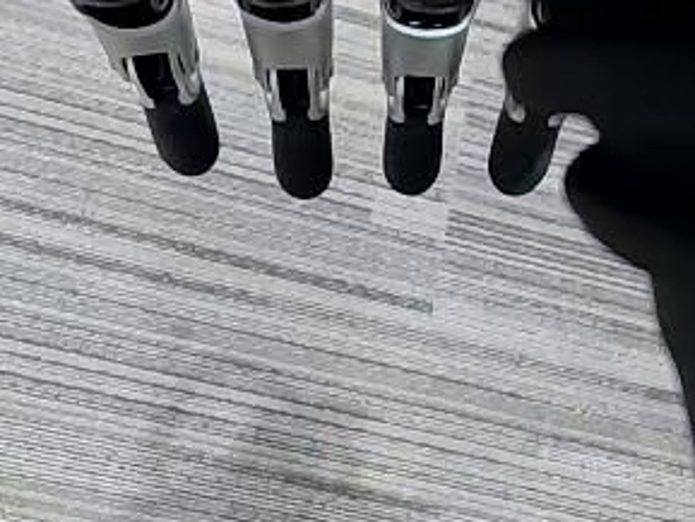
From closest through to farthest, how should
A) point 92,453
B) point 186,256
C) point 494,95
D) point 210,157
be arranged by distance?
point 210,157
point 92,453
point 186,256
point 494,95

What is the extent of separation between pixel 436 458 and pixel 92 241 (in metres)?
0.310

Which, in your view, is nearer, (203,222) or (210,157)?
(210,157)

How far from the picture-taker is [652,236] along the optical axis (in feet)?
0.204

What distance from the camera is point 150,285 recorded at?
57.4 centimetres

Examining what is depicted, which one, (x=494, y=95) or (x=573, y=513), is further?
(x=494, y=95)

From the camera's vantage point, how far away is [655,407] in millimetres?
605

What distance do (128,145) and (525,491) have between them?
414 millimetres

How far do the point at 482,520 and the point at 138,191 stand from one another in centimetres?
36.8

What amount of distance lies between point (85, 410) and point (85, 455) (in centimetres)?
3.3

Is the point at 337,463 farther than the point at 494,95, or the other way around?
the point at 494,95

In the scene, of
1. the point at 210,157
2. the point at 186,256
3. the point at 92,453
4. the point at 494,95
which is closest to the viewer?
the point at 210,157

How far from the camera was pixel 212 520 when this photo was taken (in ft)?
1.691

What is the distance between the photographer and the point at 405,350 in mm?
586

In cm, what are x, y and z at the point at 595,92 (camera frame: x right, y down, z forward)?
(2.0, -1.3, 6.3)

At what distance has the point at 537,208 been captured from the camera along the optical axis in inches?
25.93

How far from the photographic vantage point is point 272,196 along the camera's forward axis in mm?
620

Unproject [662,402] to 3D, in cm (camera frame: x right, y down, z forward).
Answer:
(25.7, 11.6, 60.7)

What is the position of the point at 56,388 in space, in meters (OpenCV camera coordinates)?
(-0.209, 0.092, 0.534)

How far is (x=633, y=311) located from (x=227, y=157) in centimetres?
36.3

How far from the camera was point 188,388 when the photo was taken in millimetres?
548

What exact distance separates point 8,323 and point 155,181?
156mm

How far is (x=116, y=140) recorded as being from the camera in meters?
0.616
